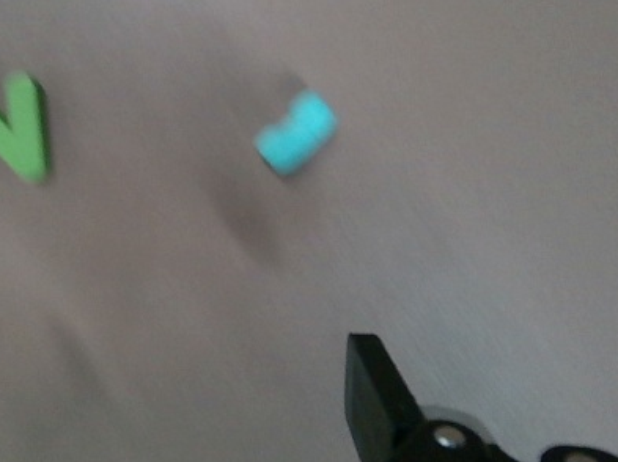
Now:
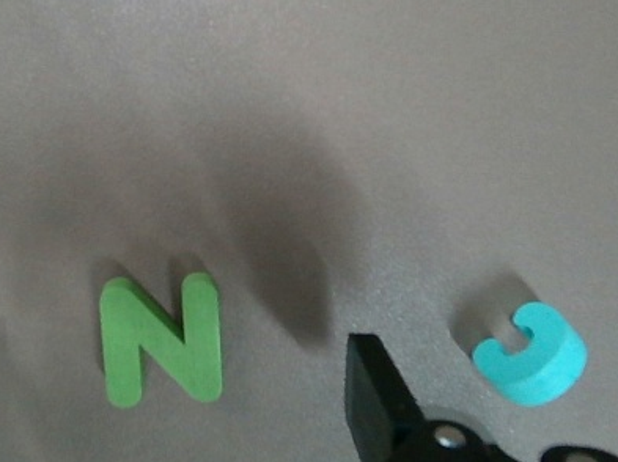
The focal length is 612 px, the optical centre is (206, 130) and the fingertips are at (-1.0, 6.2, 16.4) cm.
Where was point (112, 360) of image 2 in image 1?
out of view
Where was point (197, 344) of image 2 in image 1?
[21, 132]
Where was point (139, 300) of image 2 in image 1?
out of view
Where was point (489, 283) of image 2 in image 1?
[273, 83]
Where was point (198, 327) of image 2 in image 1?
[21, 117]
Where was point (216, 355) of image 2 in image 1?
[37, 140]
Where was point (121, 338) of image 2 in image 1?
out of view
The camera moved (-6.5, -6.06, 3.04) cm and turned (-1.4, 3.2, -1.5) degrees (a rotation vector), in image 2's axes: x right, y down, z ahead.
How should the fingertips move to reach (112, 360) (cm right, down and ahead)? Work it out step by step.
In image 1: out of view, so can't triangulate
Depth: about 15.3 cm
Right of the camera = (x - centre x) * depth / focal length = (112 - 206) * 15.3 / 612 = -2.4 cm
Down from the camera = (y - centre y) * depth / focal length = (360 - 130) * 15.3 / 612 = 5.8 cm
From the fingertips = (right, down, depth) - fingertips = (-2.4, 5.8, 15.3) - (-1.0, 6.2, 16.4) = (-1.4, -0.4, -1.1) cm
Would the fingertips close on that exact spot? yes
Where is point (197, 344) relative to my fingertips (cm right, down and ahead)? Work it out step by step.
In image 1: (21, 132)
Lens distortion: small
Without the rotation = (21, 132) rotated by (1.4, -3.2, 1.5) degrees = (-17, 112)
Parallax in y = 112 - 344 = -232 px
Pixels from centre = 112 - 130 = -18 px
Depth = (focal length * move down - pixels from centre * move ahead) / parallax = (612 * (-6.06) - (-18) * 3.04) / (-232) = (-3708.72 - (-54.72)) / (-232) = -3654 / (-232) = 15.8 cm
Right of the camera = (x - centre x) * depth / focal length = (197 - 206) * 15.8 / 612 = -0.2 cm
Down from the camera = (y - centre y) * depth / focal length = (344 - 130) * 15.8 / 612 = 5.5 cm
From the fingertips = (right, down, depth) - fingertips = (-0.2, 5.5, 15.8) - (-1.0, 6.2, 16.4) = (0.8, -0.7, -0.6) cm
Would the fingertips close on that exact spot? yes
